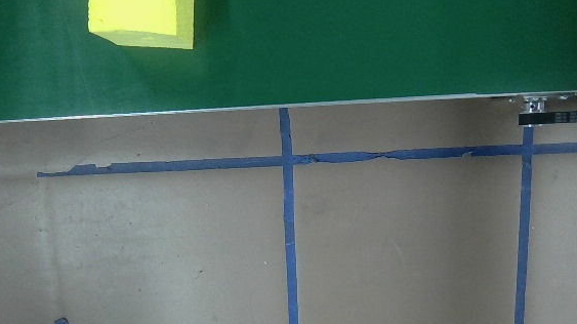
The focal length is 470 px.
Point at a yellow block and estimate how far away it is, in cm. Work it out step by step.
Location: (141, 11)
Edge pixels: (88, 12), (194, 12)
Span in pixels = 194 - 88 = 106 px
Real span ≈ 7.6 cm
Distance = focal length * real span / span in pixels = 470 * 7.6 / 106 = 33.7 cm
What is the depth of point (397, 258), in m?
0.492
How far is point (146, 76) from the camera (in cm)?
38.4
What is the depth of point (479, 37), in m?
0.384
